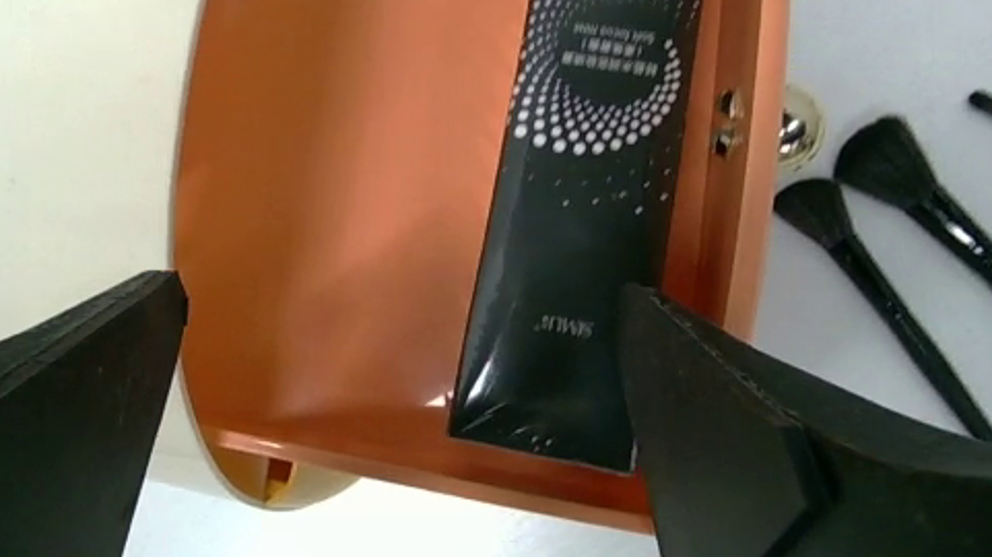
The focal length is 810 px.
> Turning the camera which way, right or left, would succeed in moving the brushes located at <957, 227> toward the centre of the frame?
right
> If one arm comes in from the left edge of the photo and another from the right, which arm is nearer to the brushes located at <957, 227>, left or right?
right
